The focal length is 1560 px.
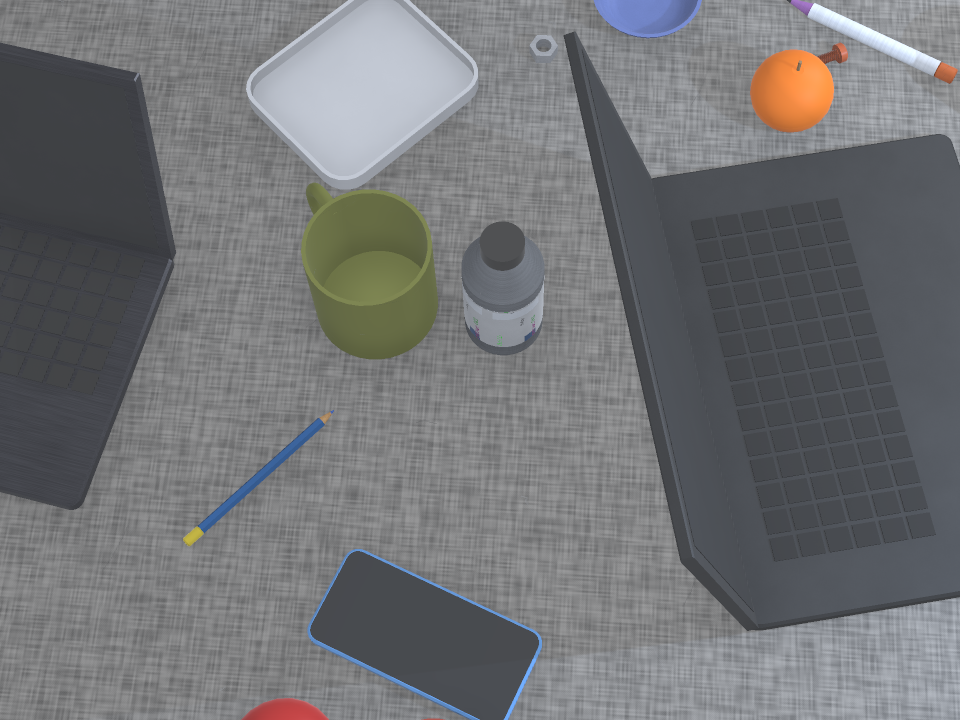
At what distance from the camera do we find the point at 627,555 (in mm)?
1068

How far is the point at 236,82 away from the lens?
122.6cm

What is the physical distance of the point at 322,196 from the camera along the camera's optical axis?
3.584ft

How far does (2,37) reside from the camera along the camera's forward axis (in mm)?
1248

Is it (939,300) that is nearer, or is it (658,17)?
(939,300)

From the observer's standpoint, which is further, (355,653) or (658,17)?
(658,17)

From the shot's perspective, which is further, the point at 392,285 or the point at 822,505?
the point at 392,285

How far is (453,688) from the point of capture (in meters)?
1.026

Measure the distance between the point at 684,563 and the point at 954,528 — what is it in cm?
29.4

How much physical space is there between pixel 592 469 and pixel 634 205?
0.632 feet

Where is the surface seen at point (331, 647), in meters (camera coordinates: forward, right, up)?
(1.039, -0.099, -0.191)

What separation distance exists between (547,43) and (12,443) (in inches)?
19.94

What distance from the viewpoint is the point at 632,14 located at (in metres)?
1.239

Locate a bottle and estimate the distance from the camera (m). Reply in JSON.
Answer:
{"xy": [503, 289], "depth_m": 1.044}

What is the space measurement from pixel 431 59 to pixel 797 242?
32.0 centimetres

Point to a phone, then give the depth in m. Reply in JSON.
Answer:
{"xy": [425, 637], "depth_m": 1.040}

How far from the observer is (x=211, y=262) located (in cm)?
116.4

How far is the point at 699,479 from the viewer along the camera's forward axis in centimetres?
95.2

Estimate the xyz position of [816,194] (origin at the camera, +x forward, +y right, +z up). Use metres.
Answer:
(1.162, 0.250, 0.123)
